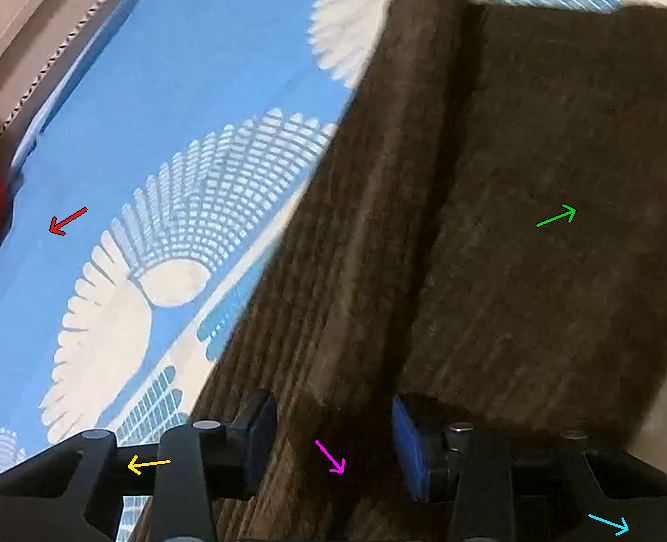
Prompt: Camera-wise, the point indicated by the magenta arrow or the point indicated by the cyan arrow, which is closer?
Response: The point indicated by the cyan arrow, it seems.

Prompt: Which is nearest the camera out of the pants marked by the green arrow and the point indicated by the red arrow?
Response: The pants marked by the green arrow is nearer.

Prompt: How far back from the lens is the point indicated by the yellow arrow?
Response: I'd say 8.3 cm.

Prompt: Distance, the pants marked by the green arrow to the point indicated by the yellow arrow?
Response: Straight line: 14.6 cm.

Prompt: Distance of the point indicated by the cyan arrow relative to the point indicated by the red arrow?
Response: Approximately 51.2 cm.

